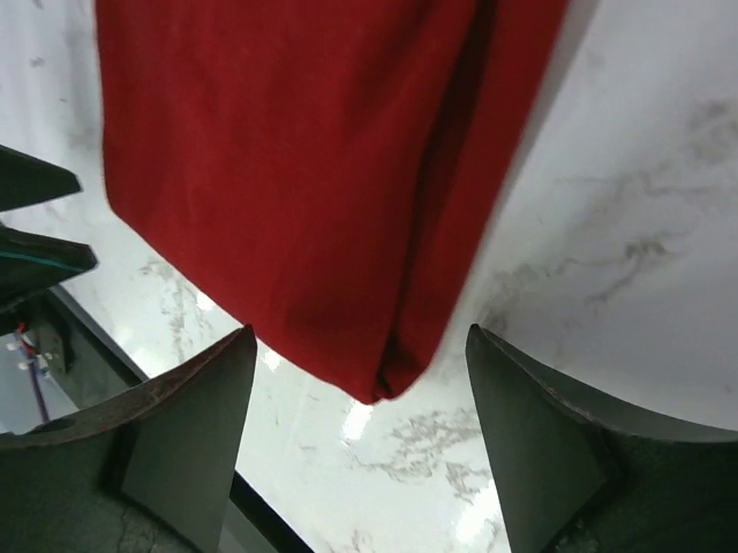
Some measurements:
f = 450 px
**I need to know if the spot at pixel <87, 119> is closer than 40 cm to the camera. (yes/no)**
Yes.

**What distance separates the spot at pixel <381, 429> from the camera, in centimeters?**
19.6 cm.

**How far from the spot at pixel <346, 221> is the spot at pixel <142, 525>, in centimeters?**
9.4 cm.

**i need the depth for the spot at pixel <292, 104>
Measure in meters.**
0.141 m.

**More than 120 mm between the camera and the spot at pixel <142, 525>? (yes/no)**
No.

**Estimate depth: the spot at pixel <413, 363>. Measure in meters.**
0.163 m.

